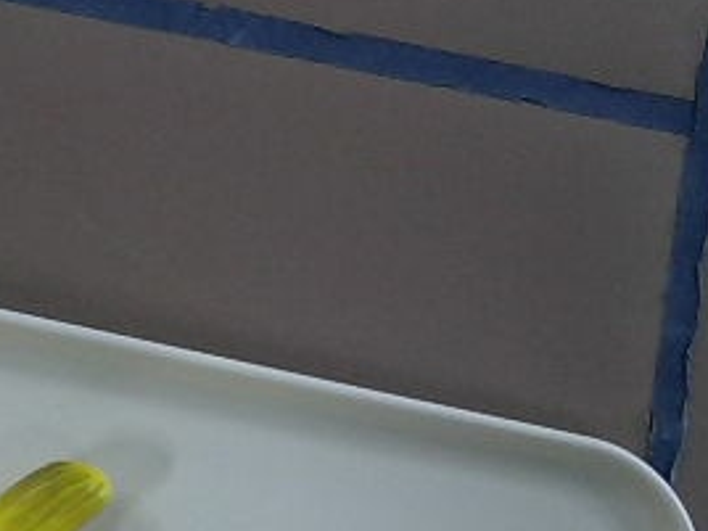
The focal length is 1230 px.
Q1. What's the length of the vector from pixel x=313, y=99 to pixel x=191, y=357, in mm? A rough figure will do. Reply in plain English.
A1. About 75 mm, straight-line.

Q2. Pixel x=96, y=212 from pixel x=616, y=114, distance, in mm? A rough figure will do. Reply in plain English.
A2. Roughly 137 mm.

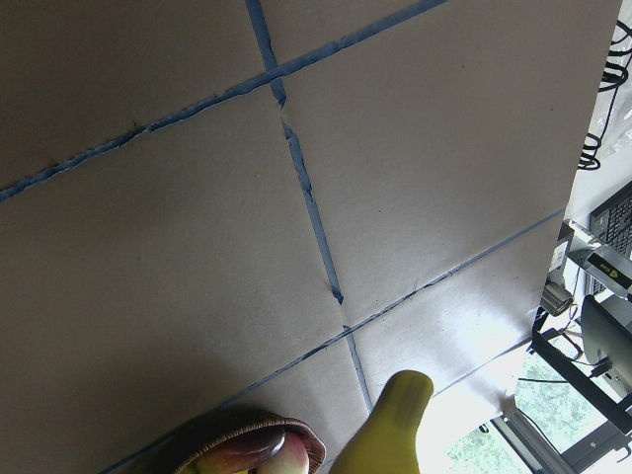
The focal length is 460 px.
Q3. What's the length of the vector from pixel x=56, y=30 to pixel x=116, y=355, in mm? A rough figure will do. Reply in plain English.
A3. About 307 mm, straight-line.

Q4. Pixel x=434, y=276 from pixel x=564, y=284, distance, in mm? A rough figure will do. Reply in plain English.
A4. Roughly 561 mm.

